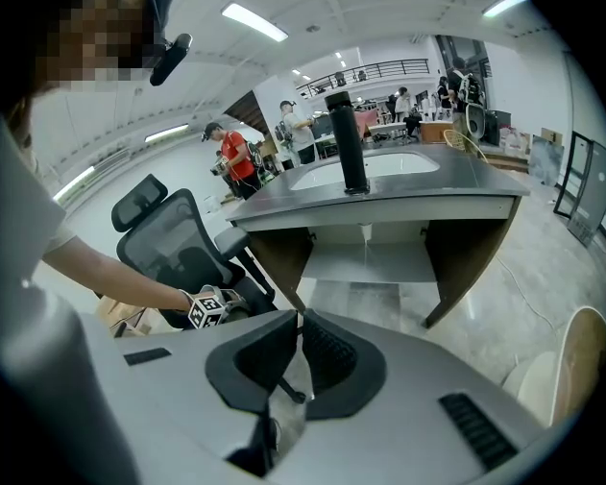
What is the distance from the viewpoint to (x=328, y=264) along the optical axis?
0.86 metres

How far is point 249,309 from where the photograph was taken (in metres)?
0.49

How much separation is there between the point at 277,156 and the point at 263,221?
3.29 meters

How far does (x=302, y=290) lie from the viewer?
1.08 m

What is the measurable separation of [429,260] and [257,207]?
2.823ft

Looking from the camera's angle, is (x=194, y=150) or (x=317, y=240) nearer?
(x=317, y=240)

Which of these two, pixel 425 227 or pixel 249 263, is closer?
pixel 249 263

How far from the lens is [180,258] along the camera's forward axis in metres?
0.59

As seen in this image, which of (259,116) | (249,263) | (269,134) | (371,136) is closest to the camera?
(249,263)

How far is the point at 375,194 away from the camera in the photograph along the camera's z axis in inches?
9.47

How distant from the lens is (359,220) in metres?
0.29

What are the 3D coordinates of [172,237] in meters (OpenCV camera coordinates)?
(-0.650, -0.021, 0.584)

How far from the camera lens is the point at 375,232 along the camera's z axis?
82.0cm

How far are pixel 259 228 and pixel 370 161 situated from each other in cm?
47.9

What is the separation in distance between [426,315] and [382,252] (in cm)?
44.9

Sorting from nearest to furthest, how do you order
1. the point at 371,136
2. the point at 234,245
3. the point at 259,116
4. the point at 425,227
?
the point at 234,245
the point at 425,227
the point at 371,136
the point at 259,116

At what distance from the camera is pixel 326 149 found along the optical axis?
10.142ft

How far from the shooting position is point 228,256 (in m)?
0.29

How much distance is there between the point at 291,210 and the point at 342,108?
22.7 cm

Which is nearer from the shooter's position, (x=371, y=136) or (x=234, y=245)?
(x=234, y=245)

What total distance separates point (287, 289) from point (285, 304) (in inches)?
17.76

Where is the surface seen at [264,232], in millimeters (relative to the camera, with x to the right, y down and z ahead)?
(-156, -39, 581)

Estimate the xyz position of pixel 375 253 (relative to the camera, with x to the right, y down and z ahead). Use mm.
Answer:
(426, 64, 812)
